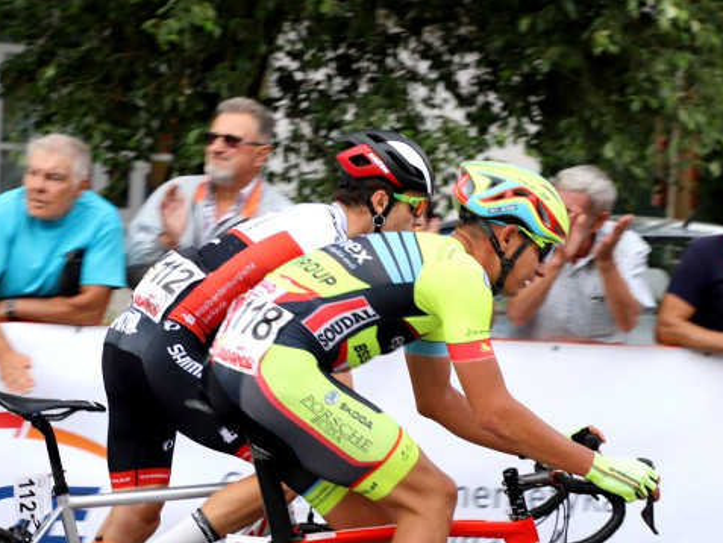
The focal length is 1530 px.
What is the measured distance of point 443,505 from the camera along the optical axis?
3957 mm

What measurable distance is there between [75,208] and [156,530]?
4.50ft

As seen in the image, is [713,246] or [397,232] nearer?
[397,232]

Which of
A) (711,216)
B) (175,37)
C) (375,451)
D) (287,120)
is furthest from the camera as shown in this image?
(711,216)

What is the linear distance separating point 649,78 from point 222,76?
263 cm

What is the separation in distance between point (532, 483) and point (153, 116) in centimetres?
613

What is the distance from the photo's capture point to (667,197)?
16.0 m

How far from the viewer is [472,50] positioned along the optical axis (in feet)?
32.8

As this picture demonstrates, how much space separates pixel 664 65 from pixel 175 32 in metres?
3.03

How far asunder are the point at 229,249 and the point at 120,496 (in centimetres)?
80

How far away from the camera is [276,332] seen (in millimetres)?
3912

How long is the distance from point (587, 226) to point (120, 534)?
2.38m

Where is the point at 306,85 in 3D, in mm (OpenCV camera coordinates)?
(-361, -1227, 10114)

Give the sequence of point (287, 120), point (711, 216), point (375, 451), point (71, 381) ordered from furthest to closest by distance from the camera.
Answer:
point (711, 216)
point (287, 120)
point (71, 381)
point (375, 451)

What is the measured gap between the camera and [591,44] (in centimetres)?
938

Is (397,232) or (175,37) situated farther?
(175,37)

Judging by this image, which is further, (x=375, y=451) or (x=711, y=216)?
(x=711, y=216)

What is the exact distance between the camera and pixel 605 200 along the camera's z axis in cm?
614

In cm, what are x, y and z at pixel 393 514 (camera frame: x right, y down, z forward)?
(8, 65, 410)

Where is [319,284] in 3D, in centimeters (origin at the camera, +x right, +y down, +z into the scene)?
(-11, 3, 394)

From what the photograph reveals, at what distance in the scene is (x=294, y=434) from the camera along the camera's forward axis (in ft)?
12.7

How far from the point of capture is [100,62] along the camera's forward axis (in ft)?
31.7

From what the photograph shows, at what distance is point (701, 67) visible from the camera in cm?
995
